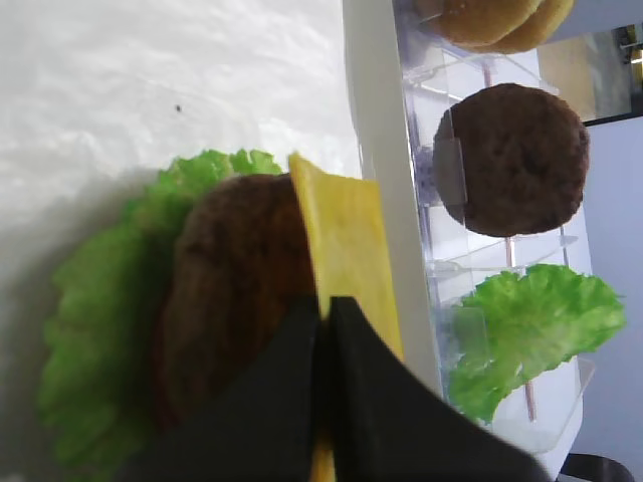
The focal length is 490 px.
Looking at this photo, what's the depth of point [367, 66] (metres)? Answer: Around 0.253 metres.
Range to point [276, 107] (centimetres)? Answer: Around 20.6 centimetres.
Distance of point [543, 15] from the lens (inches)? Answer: Around 11.5 inches.
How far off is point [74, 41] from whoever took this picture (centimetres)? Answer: Around 14.3 centimetres.
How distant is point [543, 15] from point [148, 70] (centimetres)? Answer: Around 23.9 centimetres.
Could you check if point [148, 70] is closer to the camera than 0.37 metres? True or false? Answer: True.
